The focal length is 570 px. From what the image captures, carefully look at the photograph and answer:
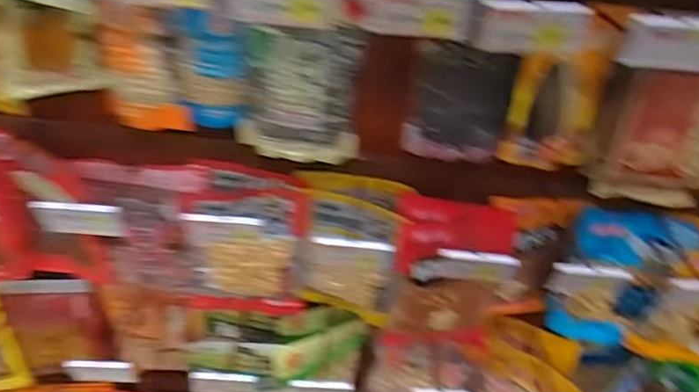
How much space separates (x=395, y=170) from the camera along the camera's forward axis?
0.870 meters

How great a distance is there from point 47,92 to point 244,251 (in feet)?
1.064

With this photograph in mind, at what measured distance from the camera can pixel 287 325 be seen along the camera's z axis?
96.2 centimetres

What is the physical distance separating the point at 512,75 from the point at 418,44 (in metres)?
0.120

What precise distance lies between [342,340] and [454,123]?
1.357 feet

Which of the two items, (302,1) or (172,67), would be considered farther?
(172,67)

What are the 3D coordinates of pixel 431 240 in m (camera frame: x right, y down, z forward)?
(0.110, 0.059, 0.744)

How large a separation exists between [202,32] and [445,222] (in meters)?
0.388

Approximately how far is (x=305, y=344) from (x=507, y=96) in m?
0.488

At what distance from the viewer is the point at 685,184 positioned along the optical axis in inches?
28.04

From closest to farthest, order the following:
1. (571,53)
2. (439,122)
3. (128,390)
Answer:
1. (571,53)
2. (439,122)
3. (128,390)

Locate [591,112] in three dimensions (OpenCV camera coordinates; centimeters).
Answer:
(30.4, -10.5, 70.0)

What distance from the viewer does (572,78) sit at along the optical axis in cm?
68.5

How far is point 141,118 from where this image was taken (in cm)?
73.7

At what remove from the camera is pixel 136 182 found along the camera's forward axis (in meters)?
0.765

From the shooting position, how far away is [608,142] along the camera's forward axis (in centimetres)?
70.3

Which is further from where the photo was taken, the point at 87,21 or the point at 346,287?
the point at 346,287

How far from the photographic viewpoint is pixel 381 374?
3.312 ft

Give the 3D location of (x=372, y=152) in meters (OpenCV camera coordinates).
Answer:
(0.036, -0.065, 0.864)

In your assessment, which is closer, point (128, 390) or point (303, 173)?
point (303, 173)

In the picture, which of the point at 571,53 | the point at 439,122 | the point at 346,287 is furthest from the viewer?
the point at 346,287

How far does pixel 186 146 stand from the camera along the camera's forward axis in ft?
2.667

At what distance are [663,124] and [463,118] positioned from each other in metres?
0.243
